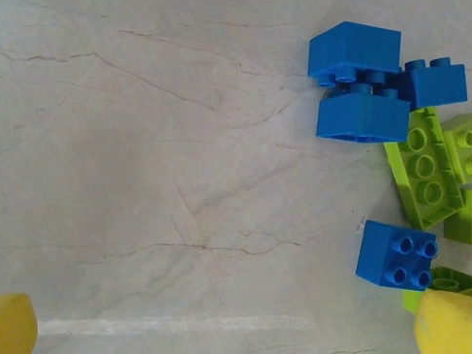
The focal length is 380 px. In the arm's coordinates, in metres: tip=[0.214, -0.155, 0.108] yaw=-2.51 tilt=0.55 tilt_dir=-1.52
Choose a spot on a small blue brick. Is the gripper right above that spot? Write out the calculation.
Small blue brick: pixel (438, 84)
Going straight down, the gripper lands at: (161, 243)
Gap right in the image ≈ 0.129 m
Gap up in the image ≈ 0.074 m
Image right, in the arm's axes = (cos(yaw), sin(yaw)) = (cos(-2.51), sin(-2.51)) = (-0.807, -0.590)
Image up, in the arm's axes = (-sin(yaw), cos(yaw)) = (0.590, -0.807)
Move = gap right × image right + gap up × image up = 0.129 × (-0.807, -0.590) + 0.074 × (0.590, -0.807) = (-0.060, -0.136) m
Goal = tip + move = (0.214, -0.155) + (-0.060, -0.136) = (0.154, -0.291) m
Length of the move = √((-0.060)² + (-0.136)²) = 0.149 m
Lined up (within 0.02 m)? 0.149 ≥ 0.02, so no
